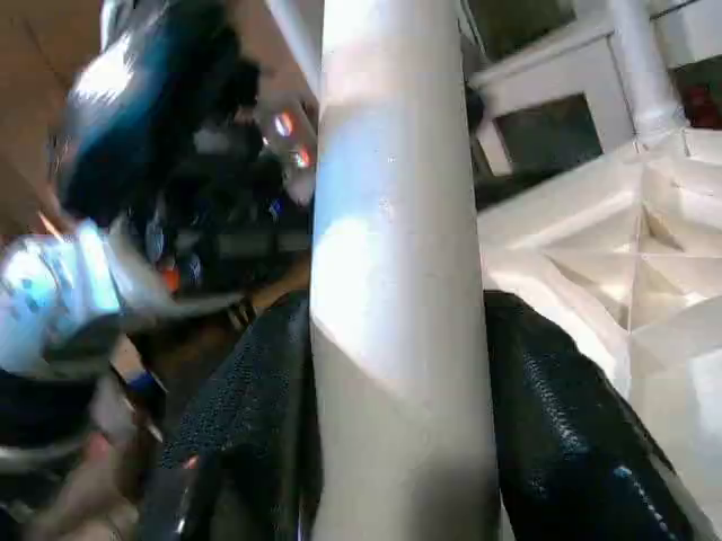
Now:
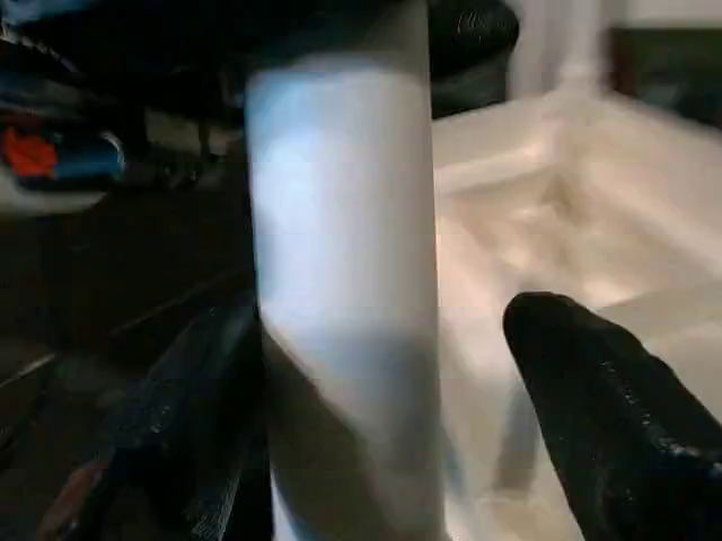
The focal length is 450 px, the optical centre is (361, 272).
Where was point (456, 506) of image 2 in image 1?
hidden
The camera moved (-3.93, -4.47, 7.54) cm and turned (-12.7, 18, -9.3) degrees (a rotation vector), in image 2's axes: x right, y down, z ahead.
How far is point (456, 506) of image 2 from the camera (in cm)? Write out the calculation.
Match in image 1: hidden, so can't triangulate
Estimated depth ≈ 22.1 cm
